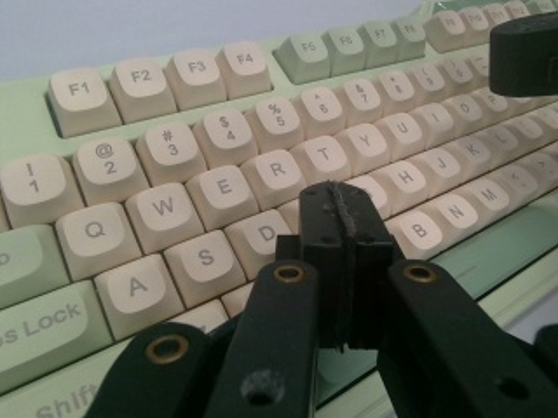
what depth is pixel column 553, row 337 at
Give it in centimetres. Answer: 5.7 centimetres
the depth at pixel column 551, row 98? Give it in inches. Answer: 7.2 inches
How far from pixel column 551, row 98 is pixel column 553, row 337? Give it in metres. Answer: 0.173 metres
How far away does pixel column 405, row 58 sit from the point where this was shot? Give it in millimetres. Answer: 172 millimetres
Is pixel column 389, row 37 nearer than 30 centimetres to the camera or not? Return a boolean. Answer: true
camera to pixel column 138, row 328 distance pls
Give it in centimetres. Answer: 9.2 centimetres
